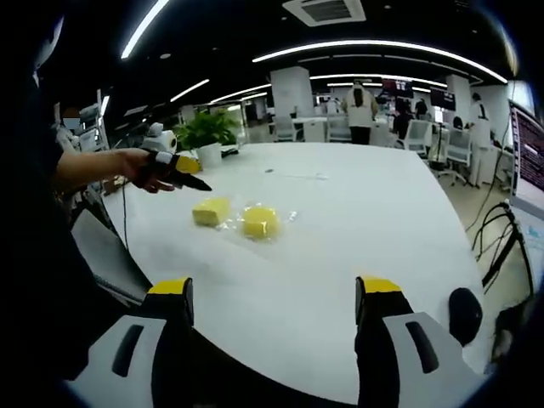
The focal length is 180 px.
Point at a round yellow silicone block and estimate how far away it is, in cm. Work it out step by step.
Pixel: (261, 223)
Endpoints: (243, 223), (279, 223)
Size in pixels = 279 - 243 = 36 px
Physical size ~ 7.6 cm
Depth = focal length * physical size / size in pixels = 180 * 7.6 / 36 = 38.0 cm
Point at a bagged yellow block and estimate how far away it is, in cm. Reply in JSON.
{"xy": [212, 212], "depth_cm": 42.8}
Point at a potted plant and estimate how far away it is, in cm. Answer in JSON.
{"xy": [206, 132], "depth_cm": 86.9}
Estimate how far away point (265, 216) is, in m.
0.378
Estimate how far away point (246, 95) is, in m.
5.178
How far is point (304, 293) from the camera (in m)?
0.240
